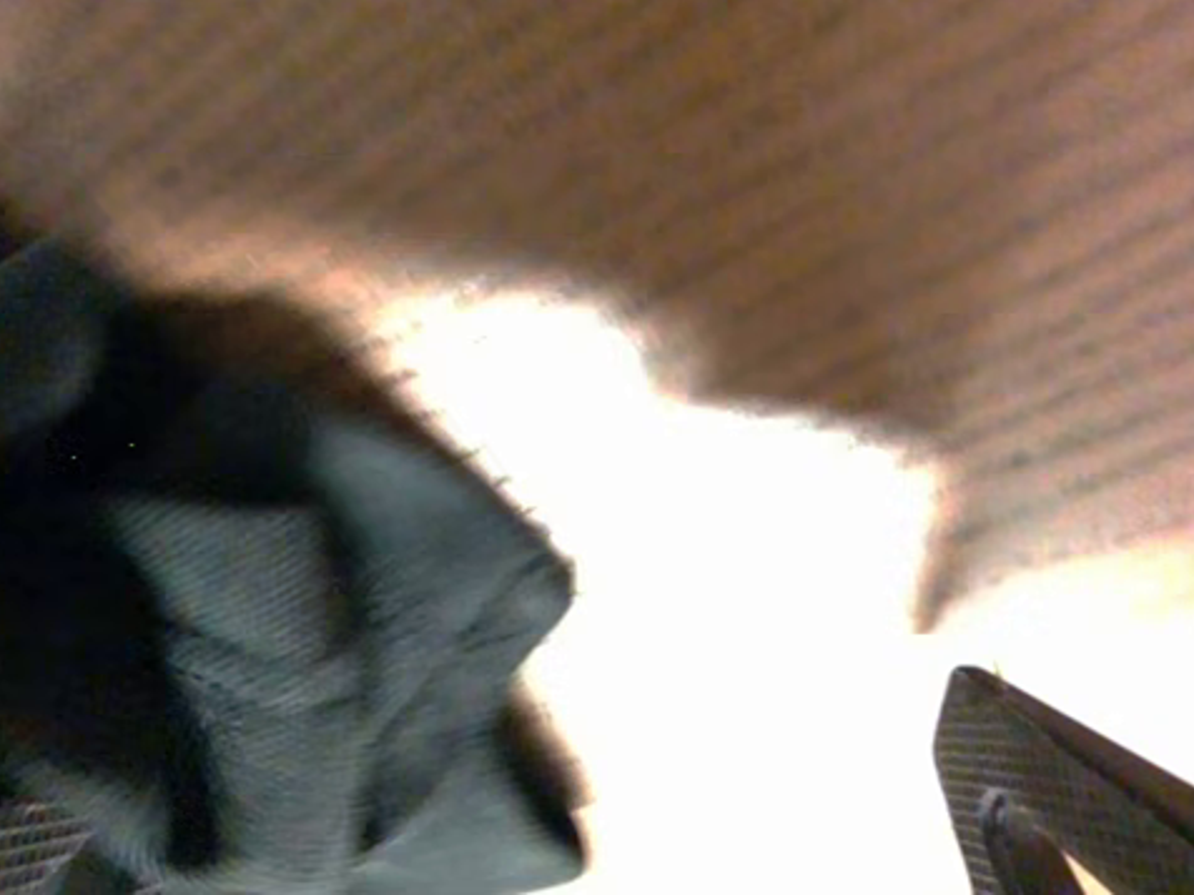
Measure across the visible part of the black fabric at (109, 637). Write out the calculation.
Physical span ~ 4.5 cm
Edge pixels: (25, 786), (256, 381)
Span in pixels = sqrt((256 - 25)**2 + (786 - 381)**2) = 466 px
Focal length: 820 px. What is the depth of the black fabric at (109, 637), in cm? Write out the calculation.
Depth = focal length * physical span / span in pixels = 820 * 4.5 / 466 = 7.9 cm
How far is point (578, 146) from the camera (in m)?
0.079
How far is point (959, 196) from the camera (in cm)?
7.7
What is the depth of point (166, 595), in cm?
8.8
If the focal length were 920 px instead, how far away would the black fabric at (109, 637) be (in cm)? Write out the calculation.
Depth = focal length * physical span / span in pixels = 920 * 4.5 / 466 = 8.9 cm
